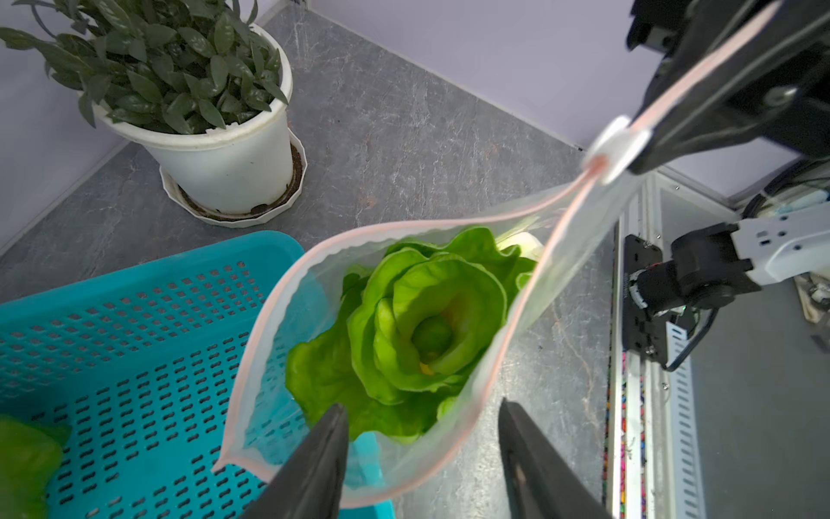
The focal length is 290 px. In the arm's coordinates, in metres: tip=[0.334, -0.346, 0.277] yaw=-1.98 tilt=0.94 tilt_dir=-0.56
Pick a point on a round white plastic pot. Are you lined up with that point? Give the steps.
Round white plastic pot: at (231, 166)
Where the gripper would land if lowered straight down: (371, 412)
Gap right in the image ≈ -0.161 m
Gap up in the image ≈ 0.207 m
Image right, in the arm's axes = (cos(yaw), sin(yaw)) = (cos(-1.98), sin(-1.98)) = (-0.398, -0.917)
Image up, in the arm's axes = (-sin(yaw), cos(yaw)) = (0.917, -0.398)
Move = gap right × image right + gap up × image up = -0.161 × (-0.398, -0.917) + 0.207 × (0.917, -0.398) = (0.254, 0.065) m
Goal = tip + move = (0.334, -0.346) + (0.254, 0.065) = (0.588, -0.281) m
Distance to move = √(0.254² + 0.065²) = 0.262 m
Lined up (within 0.02 m)? 0.262 ≥ 0.02, so no
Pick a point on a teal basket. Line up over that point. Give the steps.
Teal basket: at (122, 348)
Where the gripper would land if lowered straight down: (371, 412)
Gap right in the image ≈ -0.235 m
Gap up in the image ≈ 0.050 m
Image right, in the arm's axes = (cos(yaw), sin(yaw)) = (cos(-1.98), sin(-1.98)) = (-0.398, -0.917)
Image up, in the arm's axes = (-sin(yaw), cos(yaw)) = (0.917, -0.398)
Move = gap right × image right + gap up × image up = -0.235 × (-0.398, -0.917) + 0.050 × (0.917, -0.398) = (0.139, 0.196) m
Goal = tip + move = (0.334, -0.346) + (0.139, 0.196) = (0.473, -0.150) m
Distance to move = √(0.139² + 0.196²) = 0.240 m
Lined up before the move (within 0.02 m)? 0.240 ≥ 0.02, so no
